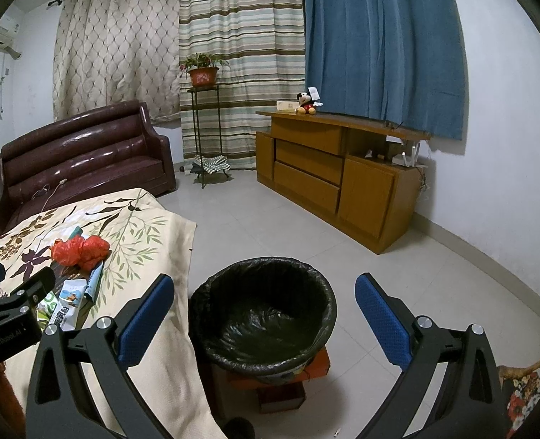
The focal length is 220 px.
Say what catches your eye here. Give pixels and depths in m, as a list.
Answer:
- low red-brown stand [316, 366]: 0.427 m
- wooden cabinet [336, 177]: 1.250 m
- plant stand [198, 126]: 2.041 m
- black-lined trash bin [265, 305]: 0.467 m

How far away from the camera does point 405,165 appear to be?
991 millimetres

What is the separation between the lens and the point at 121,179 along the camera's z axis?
4.954 ft

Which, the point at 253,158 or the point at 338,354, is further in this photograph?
the point at 253,158

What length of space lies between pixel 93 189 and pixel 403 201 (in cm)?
217.2

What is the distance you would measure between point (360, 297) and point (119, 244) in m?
0.36

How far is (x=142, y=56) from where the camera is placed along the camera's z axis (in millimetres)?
1619

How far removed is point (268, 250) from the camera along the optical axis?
4.095 feet

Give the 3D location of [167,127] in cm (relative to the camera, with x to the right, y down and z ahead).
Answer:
(-118.1, -106.0, 218.8)

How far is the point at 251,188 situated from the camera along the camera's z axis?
1.99 metres

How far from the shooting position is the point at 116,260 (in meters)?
0.27

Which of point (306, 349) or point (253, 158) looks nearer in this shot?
point (306, 349)

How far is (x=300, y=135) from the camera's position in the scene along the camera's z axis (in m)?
1.36

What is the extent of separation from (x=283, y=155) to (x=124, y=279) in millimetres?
1535

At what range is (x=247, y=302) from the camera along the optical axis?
454mm

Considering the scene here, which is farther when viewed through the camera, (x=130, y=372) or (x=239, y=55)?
(x=239, y=55)

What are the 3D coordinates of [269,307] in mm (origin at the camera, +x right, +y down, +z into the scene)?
(-1, 196, 469)

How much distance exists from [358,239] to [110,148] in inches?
92.62
